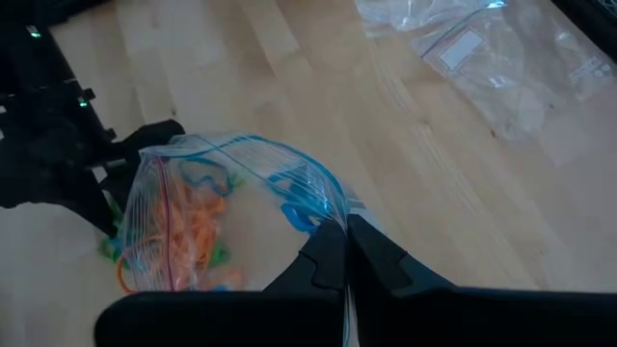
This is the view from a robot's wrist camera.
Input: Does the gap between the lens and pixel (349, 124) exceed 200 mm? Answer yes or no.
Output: Yes
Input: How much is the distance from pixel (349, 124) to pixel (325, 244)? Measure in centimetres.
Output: ~28 cm
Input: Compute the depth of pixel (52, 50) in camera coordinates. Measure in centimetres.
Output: ~25 cm
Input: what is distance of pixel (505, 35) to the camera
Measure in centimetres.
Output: ~36 cm
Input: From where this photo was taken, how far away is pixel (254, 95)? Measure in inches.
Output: ~15 in
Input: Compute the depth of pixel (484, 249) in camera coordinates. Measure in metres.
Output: ~0.29 m
